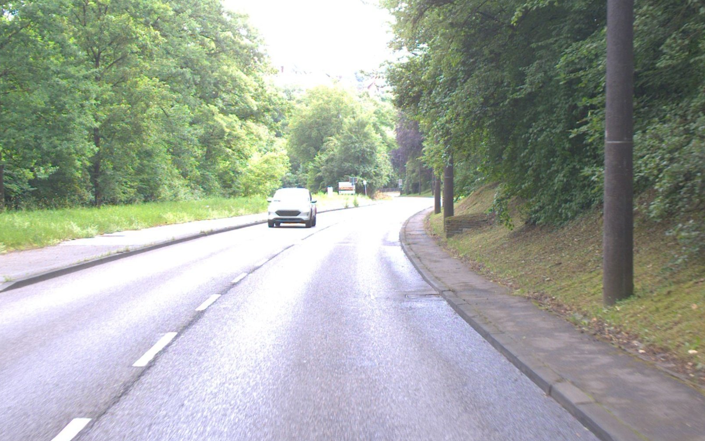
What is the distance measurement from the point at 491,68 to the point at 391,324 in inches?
543

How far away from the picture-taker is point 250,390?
38.6 ft

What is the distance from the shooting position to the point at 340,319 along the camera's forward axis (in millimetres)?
18138

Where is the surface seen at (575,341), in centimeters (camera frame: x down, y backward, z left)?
(115, -1446, -213)

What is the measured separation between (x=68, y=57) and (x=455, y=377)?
4986 centimetres

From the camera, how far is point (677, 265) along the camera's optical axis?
59.9 ft

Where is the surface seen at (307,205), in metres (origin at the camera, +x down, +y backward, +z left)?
(-0.66, -64.34, 1.93)

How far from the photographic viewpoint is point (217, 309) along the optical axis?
19.3 meters

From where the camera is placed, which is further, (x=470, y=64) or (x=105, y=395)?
(x=470, y=64)

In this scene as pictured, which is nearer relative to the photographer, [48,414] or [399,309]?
[48,414]

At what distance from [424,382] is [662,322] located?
3237 millimetres

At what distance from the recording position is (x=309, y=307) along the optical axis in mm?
20062

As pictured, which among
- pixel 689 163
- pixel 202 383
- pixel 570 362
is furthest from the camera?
pixel 689 163

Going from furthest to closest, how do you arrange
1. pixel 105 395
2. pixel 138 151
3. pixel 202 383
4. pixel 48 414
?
pixel 138 151
pixel 202 383
pixel 105 395
pixel 48 414

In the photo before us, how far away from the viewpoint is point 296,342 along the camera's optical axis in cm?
1524

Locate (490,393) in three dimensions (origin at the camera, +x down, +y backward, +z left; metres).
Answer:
(1.32, -11.59, -1.06)

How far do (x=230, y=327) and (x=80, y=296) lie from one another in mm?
5342

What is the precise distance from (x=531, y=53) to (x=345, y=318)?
12191 mm

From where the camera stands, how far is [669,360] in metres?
12.8

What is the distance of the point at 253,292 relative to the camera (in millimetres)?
23033

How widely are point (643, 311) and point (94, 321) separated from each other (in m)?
6.30

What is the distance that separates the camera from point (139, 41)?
73.5 metres

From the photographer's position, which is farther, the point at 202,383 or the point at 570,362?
the point at 570,362
